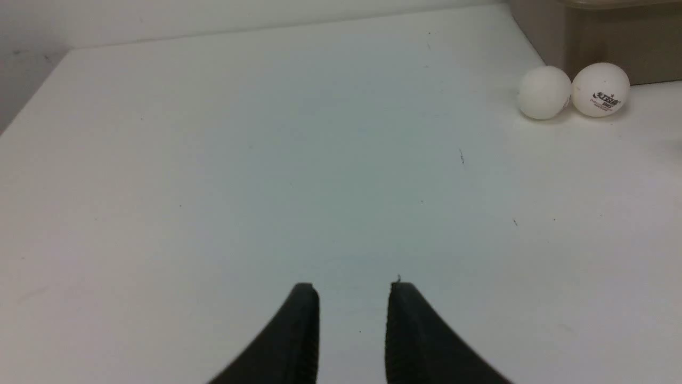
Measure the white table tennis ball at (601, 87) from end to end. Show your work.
Actual size ≈ 3.8 cm
Opposite edges: (601, 63), (601, 116)
Size in pixels = 116 − 63 = 53 px
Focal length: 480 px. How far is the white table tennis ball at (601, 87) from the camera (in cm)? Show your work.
Distance from the camera = focal length × actual size / size in pixels = 480 × 3.8 / 53 = 34.4 cm
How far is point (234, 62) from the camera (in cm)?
48.1
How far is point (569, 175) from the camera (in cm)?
32.6
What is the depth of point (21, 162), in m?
0.39
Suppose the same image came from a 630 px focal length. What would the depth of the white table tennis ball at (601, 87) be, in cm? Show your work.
Distance from the camera = focal length × actual size / size in pixels = 630 × 3.8 / 53 = 45.2 cm
